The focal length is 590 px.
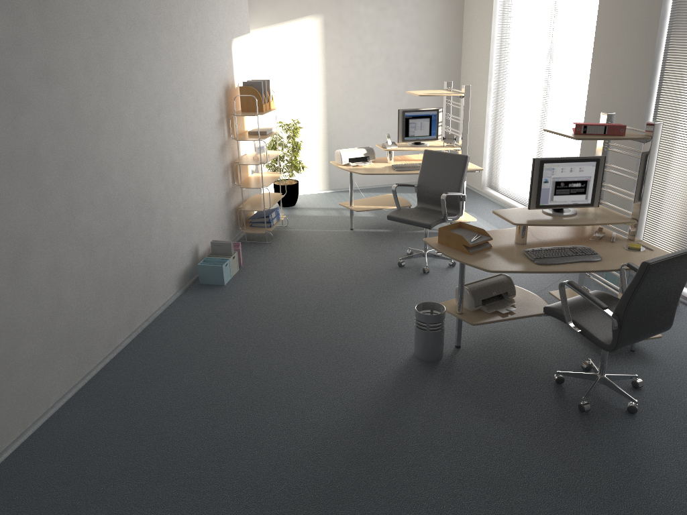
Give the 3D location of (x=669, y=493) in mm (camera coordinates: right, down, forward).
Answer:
(1626, 1181, 2970)

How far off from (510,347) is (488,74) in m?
4.48

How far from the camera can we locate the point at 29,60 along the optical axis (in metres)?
3.37

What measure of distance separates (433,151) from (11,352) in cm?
398

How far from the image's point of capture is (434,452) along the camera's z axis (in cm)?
329

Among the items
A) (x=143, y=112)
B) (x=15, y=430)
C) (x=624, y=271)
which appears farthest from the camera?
(x=143, y=112)

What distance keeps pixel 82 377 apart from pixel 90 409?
364mm

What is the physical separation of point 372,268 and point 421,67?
3707 mm

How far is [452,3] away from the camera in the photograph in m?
7.97

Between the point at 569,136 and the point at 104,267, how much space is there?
11.0 feet

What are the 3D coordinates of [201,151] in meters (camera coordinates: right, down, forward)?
(-1.34, -1.00, 5.62)

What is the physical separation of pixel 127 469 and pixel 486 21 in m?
6.65

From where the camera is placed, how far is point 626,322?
3.26 meters

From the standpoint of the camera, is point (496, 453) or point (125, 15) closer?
point (496, 453)

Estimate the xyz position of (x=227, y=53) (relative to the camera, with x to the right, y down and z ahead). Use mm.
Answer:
(-1187, -2095, 6101)

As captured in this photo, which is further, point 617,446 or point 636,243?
point 636,243

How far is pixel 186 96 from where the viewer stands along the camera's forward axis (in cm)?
527

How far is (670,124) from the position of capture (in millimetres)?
4964

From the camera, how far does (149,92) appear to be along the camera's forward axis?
4.65 m

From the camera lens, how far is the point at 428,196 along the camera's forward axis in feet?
19.1

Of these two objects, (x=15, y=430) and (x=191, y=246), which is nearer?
(x=15, y=430)

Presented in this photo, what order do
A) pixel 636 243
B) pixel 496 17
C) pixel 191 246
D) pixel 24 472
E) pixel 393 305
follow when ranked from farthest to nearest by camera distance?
pixel 496 17, pixel 191 246, pixel 393 305, pixel 636 243, pixel 24 472

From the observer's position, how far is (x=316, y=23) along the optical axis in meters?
7.60
